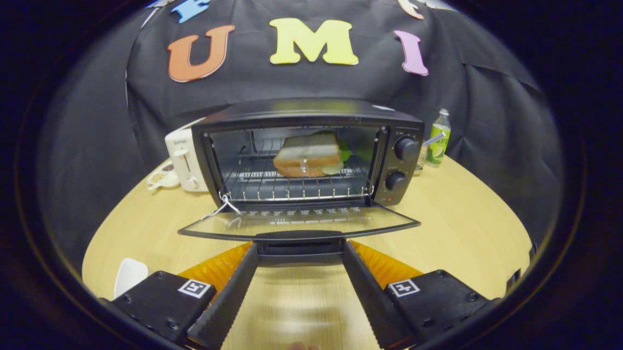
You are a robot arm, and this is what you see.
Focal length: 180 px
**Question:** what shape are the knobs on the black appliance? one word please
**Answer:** round

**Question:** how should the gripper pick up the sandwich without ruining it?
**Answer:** gently, with a light squeeze

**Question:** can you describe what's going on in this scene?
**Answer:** a two-fingered gripper is facing an open black toaster oven on a light wooden table, with a sandwich on the rack inside. a white appliance and a bottle sit on either side of the oven. behind it all is a dark cloth with big colourful letters on it.

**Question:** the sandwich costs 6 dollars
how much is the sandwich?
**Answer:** the sandwich costs 6 dollars.

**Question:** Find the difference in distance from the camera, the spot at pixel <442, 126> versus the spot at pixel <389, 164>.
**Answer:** 14.0 cm.

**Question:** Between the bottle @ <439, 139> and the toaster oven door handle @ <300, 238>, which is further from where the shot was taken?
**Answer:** The bottle.

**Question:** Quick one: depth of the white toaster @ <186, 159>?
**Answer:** 29.9 cm.

